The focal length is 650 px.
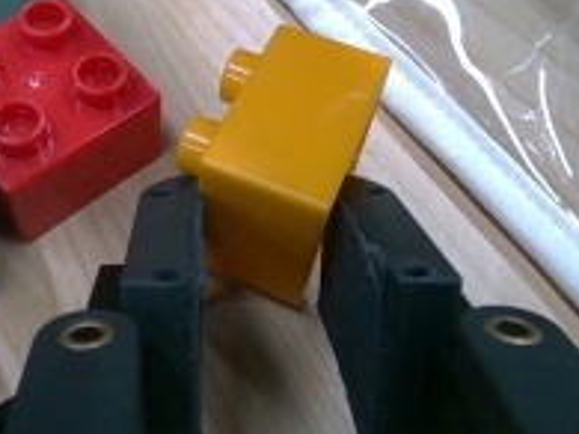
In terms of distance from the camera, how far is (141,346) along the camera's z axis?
0.063 m

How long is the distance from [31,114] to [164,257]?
0.046 m

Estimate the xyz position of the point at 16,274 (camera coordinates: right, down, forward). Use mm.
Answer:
(-48, 10, 109)

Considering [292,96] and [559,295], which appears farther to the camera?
[559,295]

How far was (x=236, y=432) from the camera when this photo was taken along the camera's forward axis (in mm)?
104

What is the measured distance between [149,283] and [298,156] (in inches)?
1.10

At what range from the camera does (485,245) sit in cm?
12.8

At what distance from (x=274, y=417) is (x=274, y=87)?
53mm

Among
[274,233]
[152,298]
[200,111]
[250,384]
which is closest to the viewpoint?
[152,298]

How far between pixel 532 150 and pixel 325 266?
2.74 inches

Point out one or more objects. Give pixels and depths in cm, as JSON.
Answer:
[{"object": "orange brick", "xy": [289, 162], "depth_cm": 8.4}]

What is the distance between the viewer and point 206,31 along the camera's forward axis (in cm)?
14.2

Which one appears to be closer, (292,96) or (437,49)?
(292,96)

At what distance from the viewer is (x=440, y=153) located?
0.134 metres

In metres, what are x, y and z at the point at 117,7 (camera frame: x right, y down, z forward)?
(-0.039, -0.048, 0.141)

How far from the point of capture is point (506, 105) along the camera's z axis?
0.145 m

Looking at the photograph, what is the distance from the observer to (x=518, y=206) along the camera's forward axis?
12.9cm

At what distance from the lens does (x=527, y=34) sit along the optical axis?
0.157m
